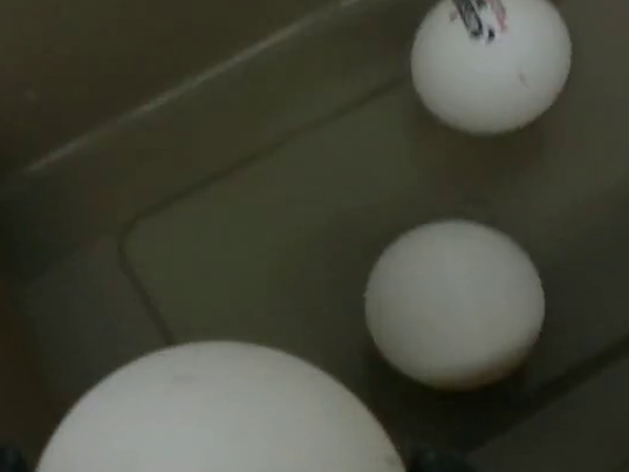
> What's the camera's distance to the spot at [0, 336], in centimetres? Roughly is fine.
26 cm
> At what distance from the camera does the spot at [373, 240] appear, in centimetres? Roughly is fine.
28 cm
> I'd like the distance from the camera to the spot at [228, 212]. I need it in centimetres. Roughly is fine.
29 cm
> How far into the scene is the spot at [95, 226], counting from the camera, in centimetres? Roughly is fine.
28 cm
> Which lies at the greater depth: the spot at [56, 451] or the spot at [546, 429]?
the spot at [546, 429]
